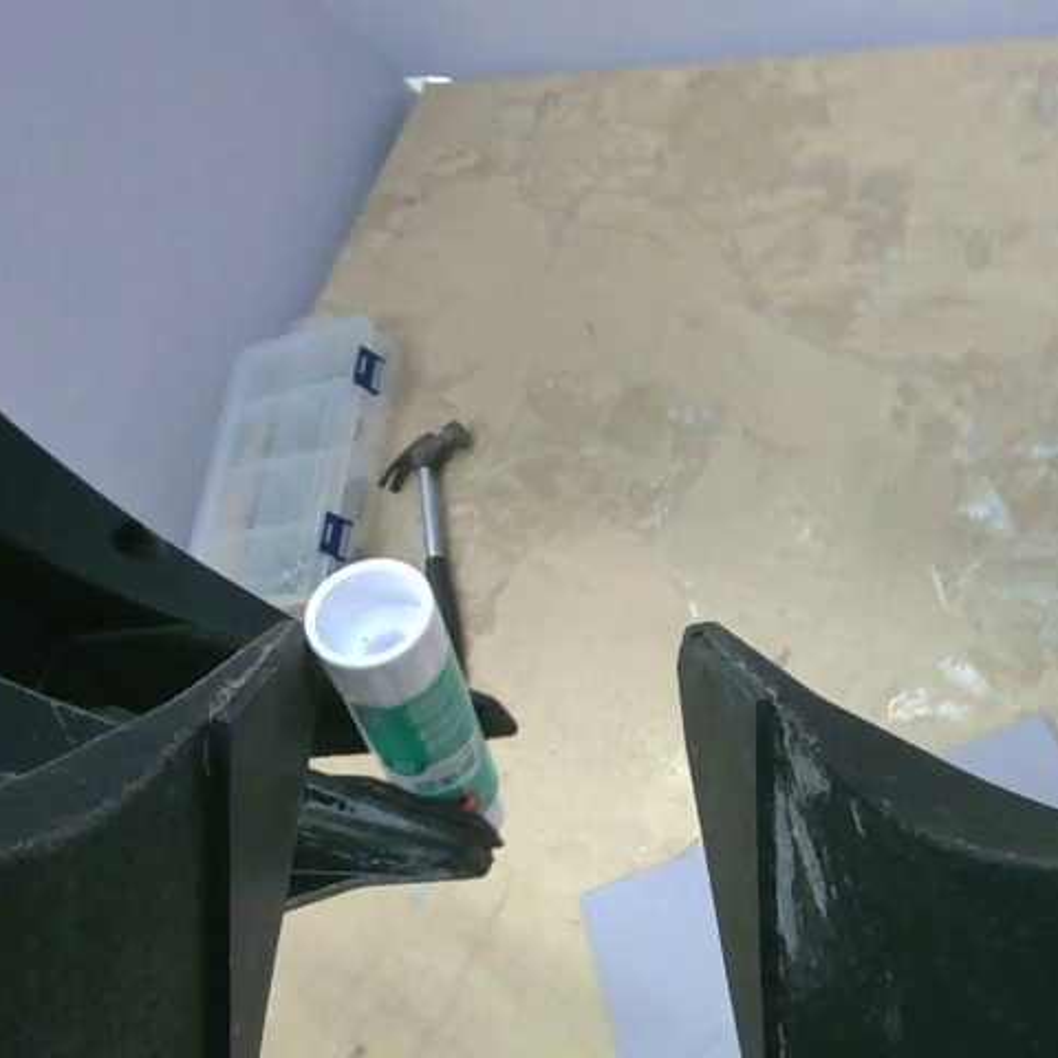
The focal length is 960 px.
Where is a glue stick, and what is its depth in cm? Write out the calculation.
Location: (371, 618)
Opposite edges: (357, 720), (464, 680)
Size in pixels = √((464 - 357)² + (720 - 680)²) = 114 px
True size ≈ 1.8 cm
Distance from the camera = focal length · true size / size in pixels = 960 · 1.8 / 114 = 15.2 cm
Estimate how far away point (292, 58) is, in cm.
74.2
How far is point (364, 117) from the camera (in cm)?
79.9
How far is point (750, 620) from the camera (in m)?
0.452
